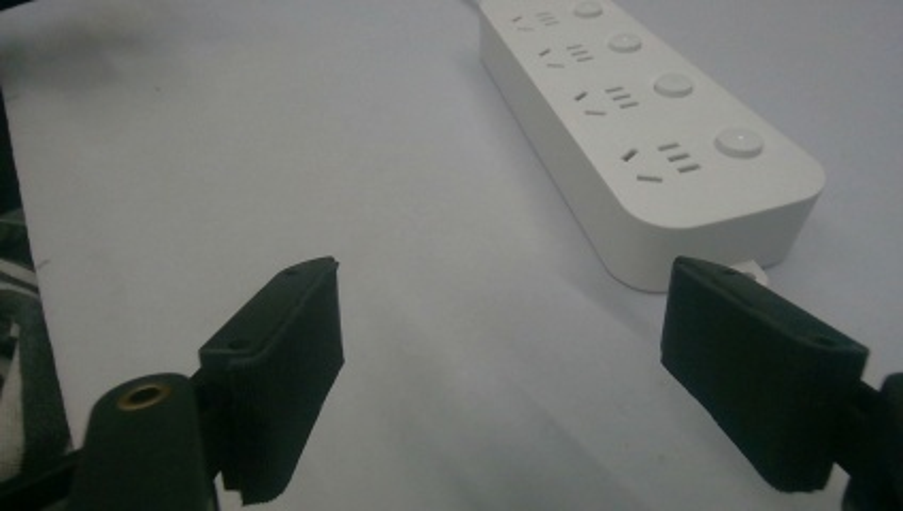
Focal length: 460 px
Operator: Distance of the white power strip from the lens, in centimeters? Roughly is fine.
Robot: 15 centimeters.
